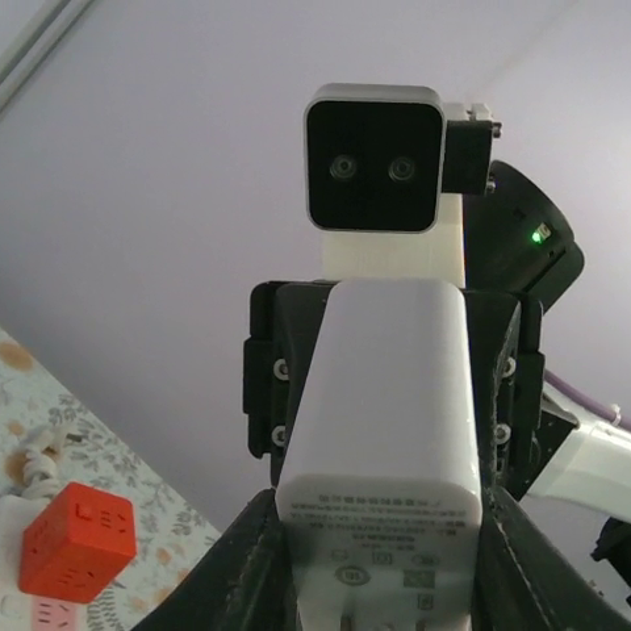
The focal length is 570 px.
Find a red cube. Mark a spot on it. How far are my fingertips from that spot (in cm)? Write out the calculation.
Where the fingertips would meet: pixel (380, 519), depth ≈ 9.5 cm
Red cube: pixel (78, 538), depth ≈ 41.2 cm
Forward = object depth - fingertip depth = 41.2 - 9.5 = 31.7 cm
Right of the fingertips ≈ -21.4 cm
Down from the fingertips ≈ 12.9 cm
Total distance = √(forward² + right² + down²) = √(31.7² + (-21.4)² + 12.9²) = 40.4 cm
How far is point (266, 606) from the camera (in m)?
0.071
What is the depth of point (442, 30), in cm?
68.0
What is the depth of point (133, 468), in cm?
66.7
